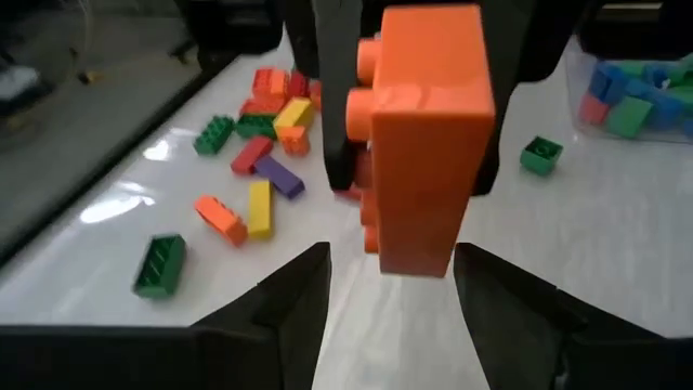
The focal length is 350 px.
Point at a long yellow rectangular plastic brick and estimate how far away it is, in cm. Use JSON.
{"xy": [261, 187], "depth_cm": 41.7}
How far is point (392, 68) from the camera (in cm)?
6.1
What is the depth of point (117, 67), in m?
2.736
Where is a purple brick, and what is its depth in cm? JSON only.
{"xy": [271, 169], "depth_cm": 43.8}
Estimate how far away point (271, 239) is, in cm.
38.6
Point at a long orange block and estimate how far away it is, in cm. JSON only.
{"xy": [425, 114], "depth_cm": 5.7}
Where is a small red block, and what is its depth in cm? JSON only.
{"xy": [258, 147], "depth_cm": 46.5}
